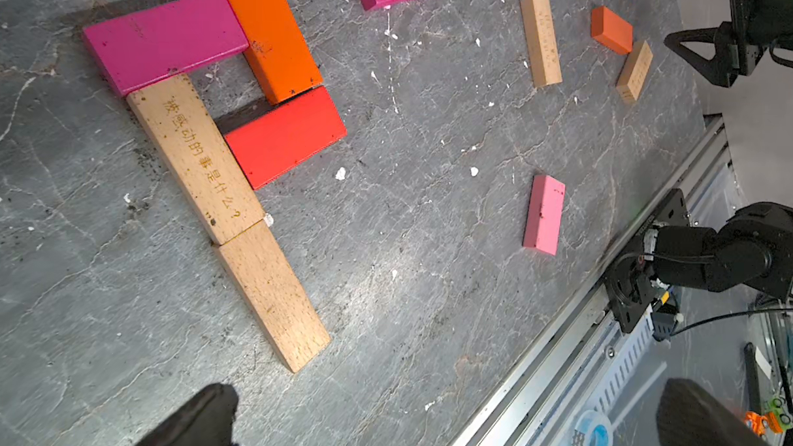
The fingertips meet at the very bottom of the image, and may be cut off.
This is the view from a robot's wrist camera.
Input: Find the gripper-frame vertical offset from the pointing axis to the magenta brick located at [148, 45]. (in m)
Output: up 0.04
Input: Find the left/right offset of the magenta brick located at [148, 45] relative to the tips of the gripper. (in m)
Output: left 0.13
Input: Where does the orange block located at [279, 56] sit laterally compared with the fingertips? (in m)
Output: left 0.09
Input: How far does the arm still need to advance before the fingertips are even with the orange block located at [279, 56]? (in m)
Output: 0.17
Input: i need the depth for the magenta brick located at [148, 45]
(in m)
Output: 0.19
